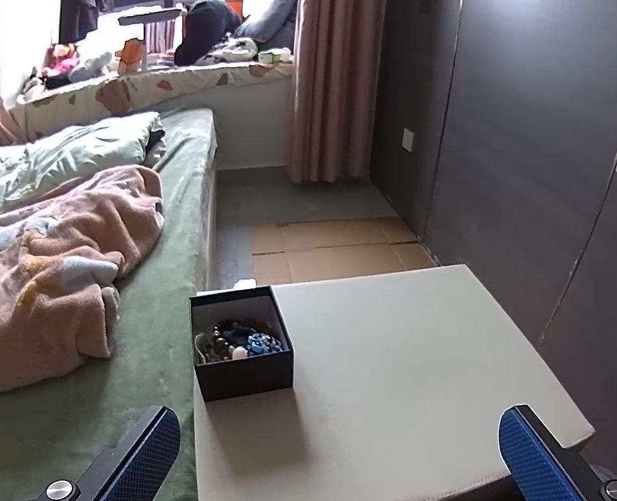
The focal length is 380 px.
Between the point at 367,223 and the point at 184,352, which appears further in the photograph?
the point at 367,223

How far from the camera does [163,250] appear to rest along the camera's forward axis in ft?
2.094

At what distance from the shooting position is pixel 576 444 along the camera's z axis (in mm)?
306

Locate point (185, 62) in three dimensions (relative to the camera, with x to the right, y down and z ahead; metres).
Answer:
(-0.646, -0.986, 1.747)

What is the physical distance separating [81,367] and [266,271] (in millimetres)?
945

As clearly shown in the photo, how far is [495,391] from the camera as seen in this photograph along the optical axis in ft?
1.257

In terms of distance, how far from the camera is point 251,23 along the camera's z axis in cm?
182.8

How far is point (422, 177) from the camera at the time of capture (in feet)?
4.757

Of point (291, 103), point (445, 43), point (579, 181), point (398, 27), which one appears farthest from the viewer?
point (291, 103)

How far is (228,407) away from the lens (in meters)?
0.371

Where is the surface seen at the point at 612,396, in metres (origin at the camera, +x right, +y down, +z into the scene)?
(0.641, 0.290, 0.573)

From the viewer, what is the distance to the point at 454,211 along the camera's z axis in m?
1.241

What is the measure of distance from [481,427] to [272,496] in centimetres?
22.7

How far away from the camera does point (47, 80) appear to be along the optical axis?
1.727 meters

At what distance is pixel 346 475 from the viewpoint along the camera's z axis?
30.5 centimetres

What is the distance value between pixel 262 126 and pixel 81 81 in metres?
1.177

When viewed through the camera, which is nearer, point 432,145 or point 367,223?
point 432,145

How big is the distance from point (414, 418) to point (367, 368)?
86 millimetres

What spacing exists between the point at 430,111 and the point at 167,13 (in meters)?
1.326

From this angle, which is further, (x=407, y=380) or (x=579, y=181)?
(x=579, y=181)

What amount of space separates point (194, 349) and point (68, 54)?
2607 mm

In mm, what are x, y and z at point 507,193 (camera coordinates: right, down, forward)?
(541, -171, 947)

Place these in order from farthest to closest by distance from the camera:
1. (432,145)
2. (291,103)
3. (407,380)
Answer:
(291,103)
(432,145)
(407,380)
